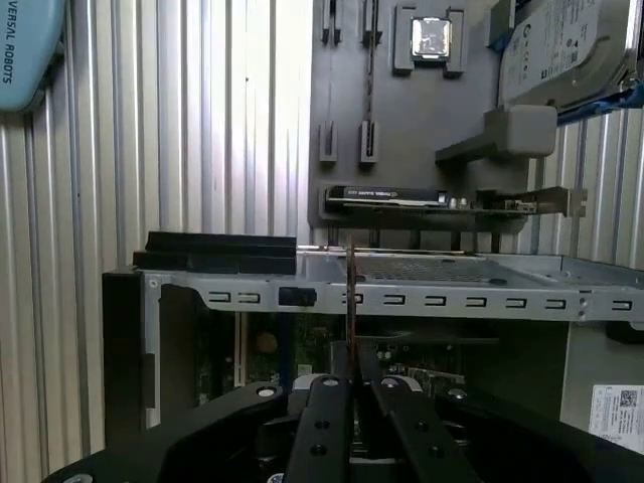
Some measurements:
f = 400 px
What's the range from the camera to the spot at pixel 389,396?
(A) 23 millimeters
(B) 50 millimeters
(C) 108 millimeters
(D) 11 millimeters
(C)
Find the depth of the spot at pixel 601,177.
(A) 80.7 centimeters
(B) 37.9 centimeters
(B)
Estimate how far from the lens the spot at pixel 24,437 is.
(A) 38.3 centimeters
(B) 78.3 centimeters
(A)
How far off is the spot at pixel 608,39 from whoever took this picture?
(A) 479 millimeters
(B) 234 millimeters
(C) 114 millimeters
(B)
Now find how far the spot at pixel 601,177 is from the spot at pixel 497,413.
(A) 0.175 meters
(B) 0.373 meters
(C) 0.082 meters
(B)
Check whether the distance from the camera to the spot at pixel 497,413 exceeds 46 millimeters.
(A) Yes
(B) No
(A)
